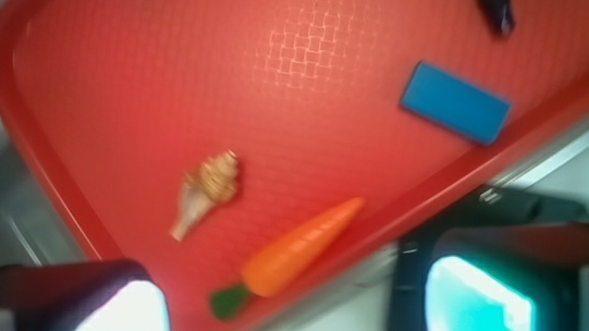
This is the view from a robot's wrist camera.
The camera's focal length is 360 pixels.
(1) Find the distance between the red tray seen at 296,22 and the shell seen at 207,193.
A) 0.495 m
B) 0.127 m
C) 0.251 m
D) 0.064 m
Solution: B) 0.127 m
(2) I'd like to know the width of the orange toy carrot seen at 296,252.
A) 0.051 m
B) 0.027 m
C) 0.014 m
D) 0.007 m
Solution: B) 0.027 m
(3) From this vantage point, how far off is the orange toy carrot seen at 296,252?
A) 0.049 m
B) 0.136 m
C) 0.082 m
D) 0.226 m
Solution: D) 0.226 m
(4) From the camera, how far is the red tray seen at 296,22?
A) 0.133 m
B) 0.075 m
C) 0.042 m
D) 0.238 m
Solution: D) 0.238 m
